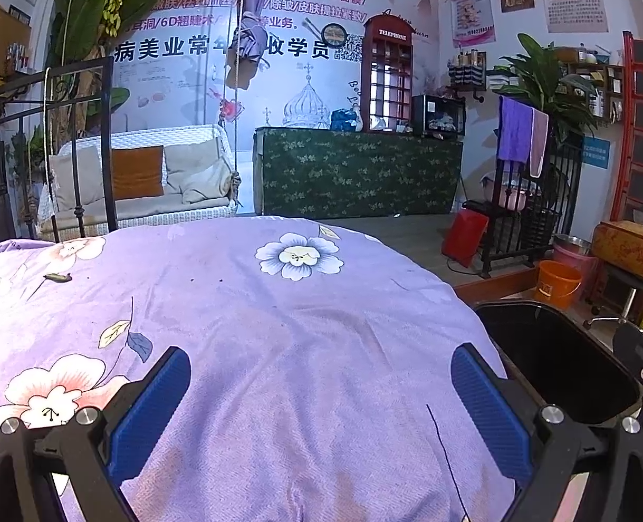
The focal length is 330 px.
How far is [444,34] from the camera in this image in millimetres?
2718

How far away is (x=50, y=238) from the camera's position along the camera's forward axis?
3.888 feet

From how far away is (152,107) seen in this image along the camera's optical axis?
2250 millimetres

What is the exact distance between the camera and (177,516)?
129mm

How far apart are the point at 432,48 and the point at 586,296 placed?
9.430ft

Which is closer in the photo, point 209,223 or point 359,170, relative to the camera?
point 209,223

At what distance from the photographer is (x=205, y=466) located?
0.17 meters

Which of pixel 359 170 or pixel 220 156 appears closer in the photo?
pixel 220 156

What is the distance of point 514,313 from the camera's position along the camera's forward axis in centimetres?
47.3

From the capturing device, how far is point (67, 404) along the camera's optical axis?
187mm

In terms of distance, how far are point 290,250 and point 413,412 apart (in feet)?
1.21

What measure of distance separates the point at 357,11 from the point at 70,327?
133.83 inches

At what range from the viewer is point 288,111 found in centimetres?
267.6

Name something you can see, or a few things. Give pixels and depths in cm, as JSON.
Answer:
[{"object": "purple floral bedspread", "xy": [268, 324], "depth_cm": 33.8}, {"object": "small dark scrap", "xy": [57, 278], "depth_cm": 39.7}]

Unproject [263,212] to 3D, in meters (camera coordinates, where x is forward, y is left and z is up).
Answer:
(2.519, 0.459, 0.381)

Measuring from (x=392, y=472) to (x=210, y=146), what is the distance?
1996mm

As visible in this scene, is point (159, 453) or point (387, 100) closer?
point (159, 453)

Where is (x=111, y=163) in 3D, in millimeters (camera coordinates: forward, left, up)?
(862, 689, 317)
